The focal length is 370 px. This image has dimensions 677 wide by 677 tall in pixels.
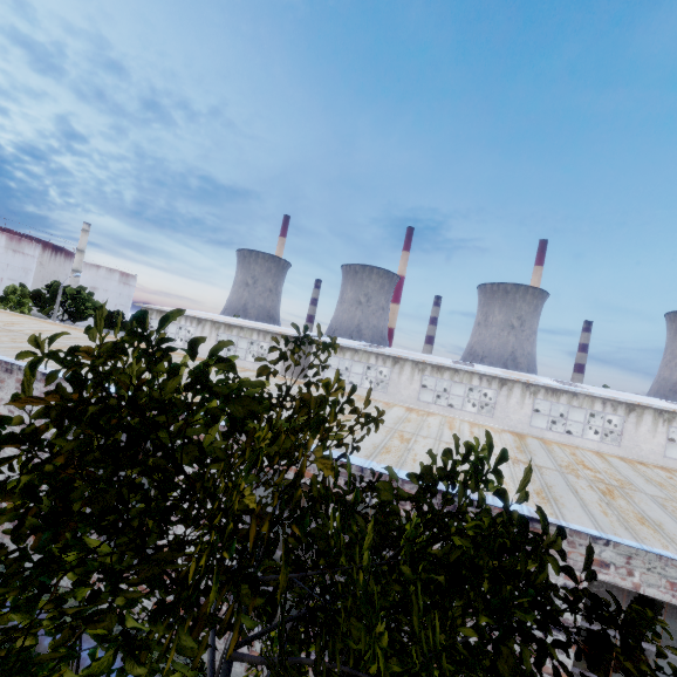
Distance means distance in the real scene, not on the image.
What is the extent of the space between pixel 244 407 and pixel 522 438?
11.2 metres

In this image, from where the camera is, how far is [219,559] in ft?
12.9

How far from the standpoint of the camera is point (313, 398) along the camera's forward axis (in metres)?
1.80

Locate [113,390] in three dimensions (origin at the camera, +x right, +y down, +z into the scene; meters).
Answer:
(-5.47, 1.30, 9.18)

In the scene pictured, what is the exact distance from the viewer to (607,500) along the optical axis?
7.25 meters

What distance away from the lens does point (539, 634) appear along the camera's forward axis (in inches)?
237

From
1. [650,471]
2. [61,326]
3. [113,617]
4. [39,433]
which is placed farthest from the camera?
[61,326]

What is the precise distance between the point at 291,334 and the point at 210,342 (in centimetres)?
841

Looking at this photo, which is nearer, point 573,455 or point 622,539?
point 622,539

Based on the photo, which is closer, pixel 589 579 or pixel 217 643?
pixel 589 579

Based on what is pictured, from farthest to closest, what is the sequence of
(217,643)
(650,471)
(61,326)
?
(61,326) > (650,471) > (217,643)

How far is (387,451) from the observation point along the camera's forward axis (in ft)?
26.3

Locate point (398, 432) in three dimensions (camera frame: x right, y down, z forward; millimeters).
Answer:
(1565, 2470, 9577)

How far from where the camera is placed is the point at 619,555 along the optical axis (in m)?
5.83

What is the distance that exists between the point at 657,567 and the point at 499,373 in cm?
2365

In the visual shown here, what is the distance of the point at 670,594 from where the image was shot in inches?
219

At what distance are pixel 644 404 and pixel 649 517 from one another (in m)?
22.2

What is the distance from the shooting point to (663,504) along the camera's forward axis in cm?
756

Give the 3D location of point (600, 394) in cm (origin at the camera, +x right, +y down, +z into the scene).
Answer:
(1759, 382, 2471)

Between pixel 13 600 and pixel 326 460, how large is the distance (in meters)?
1.37

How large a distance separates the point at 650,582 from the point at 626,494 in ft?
8.11

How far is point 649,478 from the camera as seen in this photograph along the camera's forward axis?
9177mm

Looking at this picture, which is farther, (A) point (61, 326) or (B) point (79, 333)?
(A) point (61, 326)
